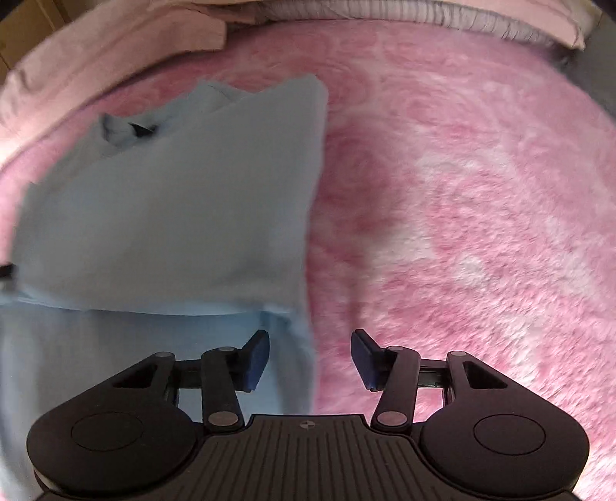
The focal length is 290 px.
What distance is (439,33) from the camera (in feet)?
1.101

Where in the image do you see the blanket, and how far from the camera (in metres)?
[481, 192], 0.219 metres

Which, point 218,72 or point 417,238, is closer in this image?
point 417,238

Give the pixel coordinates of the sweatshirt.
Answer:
(173, 212)

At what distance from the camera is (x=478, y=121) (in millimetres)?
257

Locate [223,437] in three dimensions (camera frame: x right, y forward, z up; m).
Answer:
(-0.017, 0.049, -0.034)

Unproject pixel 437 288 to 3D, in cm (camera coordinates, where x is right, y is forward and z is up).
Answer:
(9.1, 18.6, -1.5)

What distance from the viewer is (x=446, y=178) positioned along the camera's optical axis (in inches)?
9.01

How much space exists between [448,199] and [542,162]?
0.154m

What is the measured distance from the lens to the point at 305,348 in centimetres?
14.8

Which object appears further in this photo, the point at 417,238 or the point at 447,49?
the point at 447,49

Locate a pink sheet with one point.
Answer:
(96, 50)

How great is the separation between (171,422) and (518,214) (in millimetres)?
279

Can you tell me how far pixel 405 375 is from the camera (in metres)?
0.077

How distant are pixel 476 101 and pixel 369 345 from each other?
0.344 metres

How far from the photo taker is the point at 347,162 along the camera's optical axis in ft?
0.799

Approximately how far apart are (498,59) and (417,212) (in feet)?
1.340

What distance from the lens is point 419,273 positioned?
192mm

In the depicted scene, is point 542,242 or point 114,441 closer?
point 114,441

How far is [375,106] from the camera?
277mm
